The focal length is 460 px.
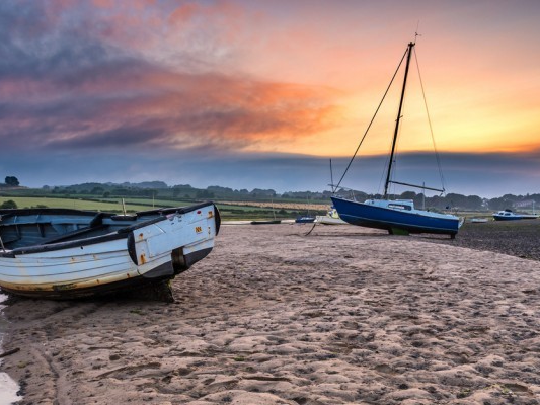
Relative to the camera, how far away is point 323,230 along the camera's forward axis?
152ft

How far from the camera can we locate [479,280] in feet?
41.3

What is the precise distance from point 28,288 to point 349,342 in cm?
829

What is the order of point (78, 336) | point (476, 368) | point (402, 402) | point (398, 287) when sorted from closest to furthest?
point (402, 402) < point (476, 368) < point (78, 336) < point (398, 287)

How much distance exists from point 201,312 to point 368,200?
87.4 feet

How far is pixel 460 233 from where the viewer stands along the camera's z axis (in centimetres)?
4311

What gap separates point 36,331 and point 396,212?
92.5 ft

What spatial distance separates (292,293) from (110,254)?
445 centimetres

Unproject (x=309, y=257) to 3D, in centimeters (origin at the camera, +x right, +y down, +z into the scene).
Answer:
(165, 232, 1943)

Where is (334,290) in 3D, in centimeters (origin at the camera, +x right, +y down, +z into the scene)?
(161, 220, 1161)

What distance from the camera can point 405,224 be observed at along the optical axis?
3416 centimetres

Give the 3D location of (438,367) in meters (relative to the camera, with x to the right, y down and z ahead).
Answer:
(2.10, 2.06, 5.83)

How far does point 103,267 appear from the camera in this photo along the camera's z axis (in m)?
9.94

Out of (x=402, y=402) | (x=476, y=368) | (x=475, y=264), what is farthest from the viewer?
(x=475, y=264)

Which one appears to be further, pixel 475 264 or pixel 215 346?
pixel 475 264

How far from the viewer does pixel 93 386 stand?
18.9 feet

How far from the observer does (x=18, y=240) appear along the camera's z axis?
1567 centimetres

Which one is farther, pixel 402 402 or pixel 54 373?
pixel 54 373

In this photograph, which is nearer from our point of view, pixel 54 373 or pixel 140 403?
pixel 140 403

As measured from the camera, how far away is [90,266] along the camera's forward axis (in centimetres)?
1004

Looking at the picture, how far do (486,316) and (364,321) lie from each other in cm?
227

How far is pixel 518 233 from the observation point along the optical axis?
1641 inches

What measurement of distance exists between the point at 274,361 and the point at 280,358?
0.51 feet
